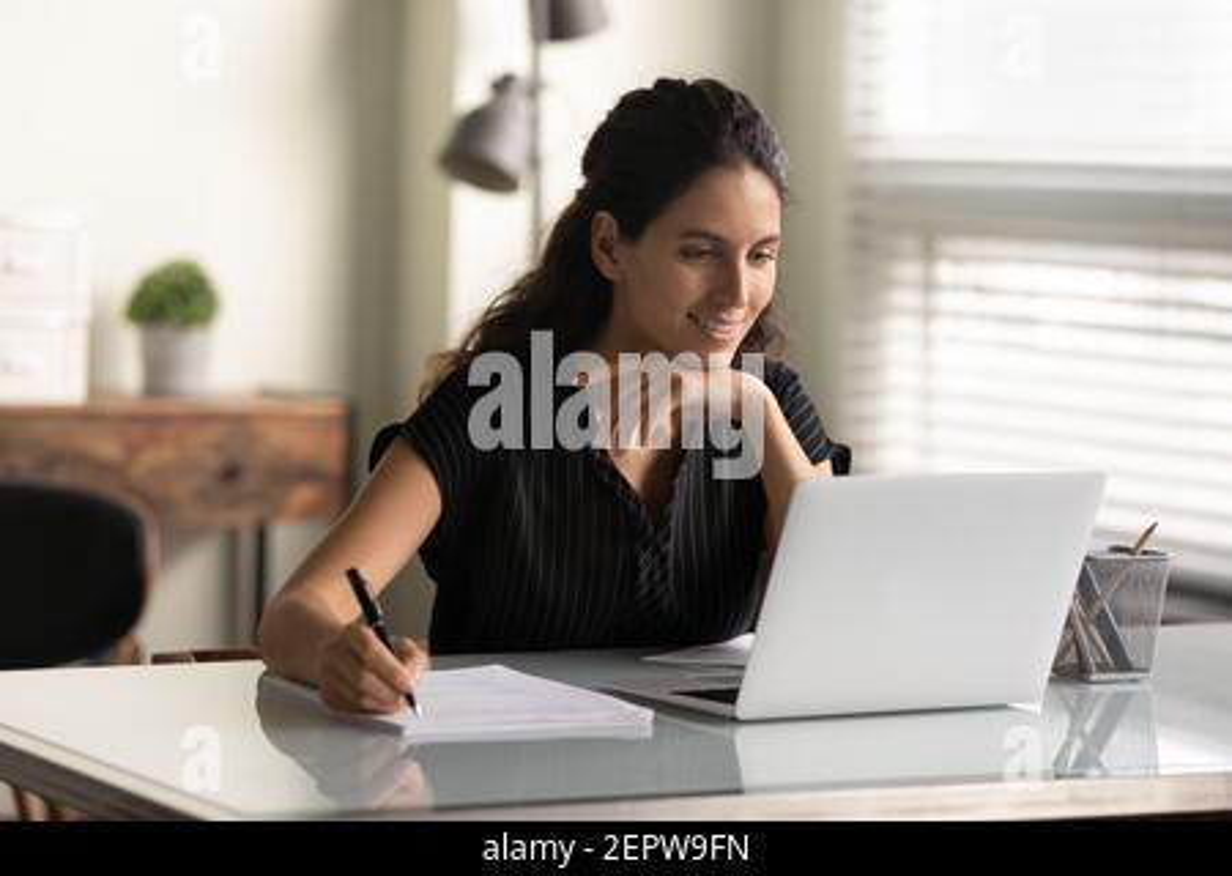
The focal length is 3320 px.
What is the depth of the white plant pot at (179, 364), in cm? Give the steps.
Opposite edges: (140, 358), (210, 358)
Actual span ≈ 13.0 cm
Span in the image = 210 - 140 = 70 px
Distance = focal length · actual span / span in the image = 3320 · 13.0 / 70 = 616.6 cm
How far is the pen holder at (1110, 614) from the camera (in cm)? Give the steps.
Opposite edges: (1113, 546), (1112, 680)
Actual span ≈ 13.0 cm
Span in the image = √((1113 - 1112)² + (680 - 546)²) = 134 px
Distance = focal length · actual span / span in the image = 3320 · 13.0 / 134 = 322.1 cm
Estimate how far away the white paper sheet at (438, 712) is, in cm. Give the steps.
Opposite edges: (263, 675), (652, 732)
Actual span ≈ 32.6 cm
Span in the image = √((652 - 263)² + (732 - 675)²) = 393 px
Distance = focal length · actual span / span in the image = 3320 · 32.6 / 393 = 275.4 cm
